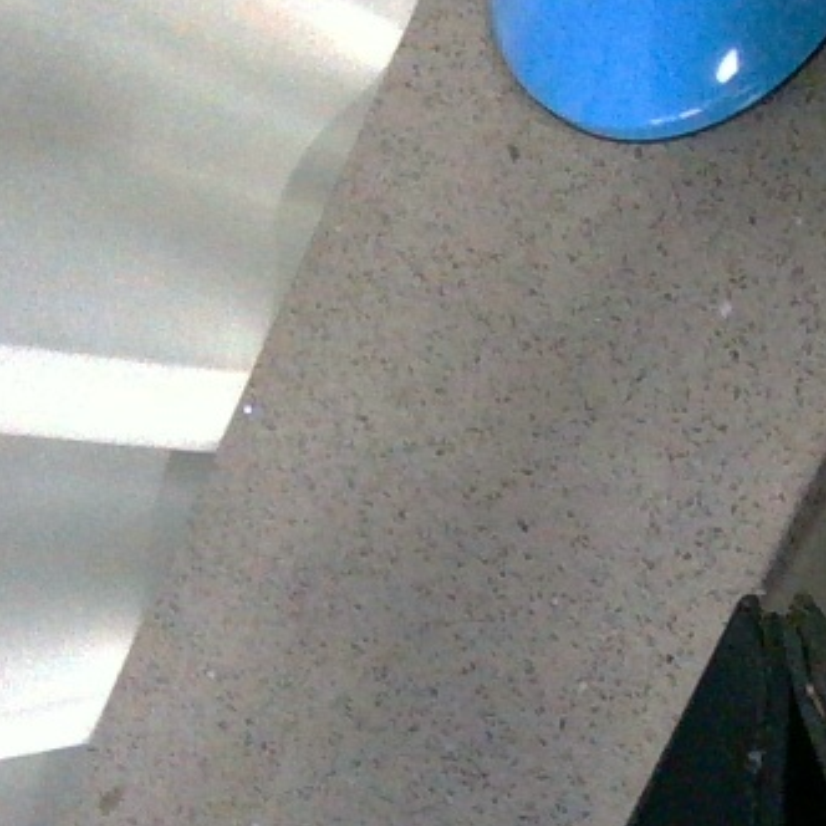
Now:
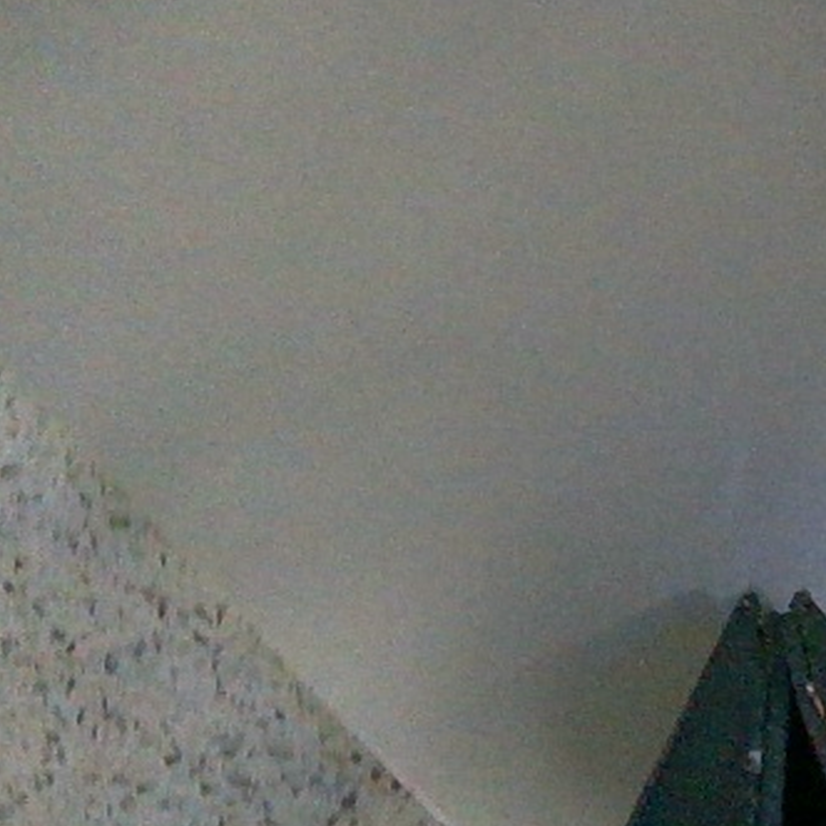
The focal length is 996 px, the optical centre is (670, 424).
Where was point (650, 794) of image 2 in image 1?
on the gripper
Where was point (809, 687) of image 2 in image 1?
on the gripper
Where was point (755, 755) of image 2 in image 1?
on the gripper
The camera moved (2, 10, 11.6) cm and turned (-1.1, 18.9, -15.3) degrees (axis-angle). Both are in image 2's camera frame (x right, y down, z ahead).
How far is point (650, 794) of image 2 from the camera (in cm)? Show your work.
In image 1: it moves with the camera, so can't triangulate
Estimated depth ≈ 7.1 cm
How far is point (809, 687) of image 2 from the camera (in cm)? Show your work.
In image 1: it moves with the camera, so can't triangulate
Estimated depth ≈ 8.3 cm
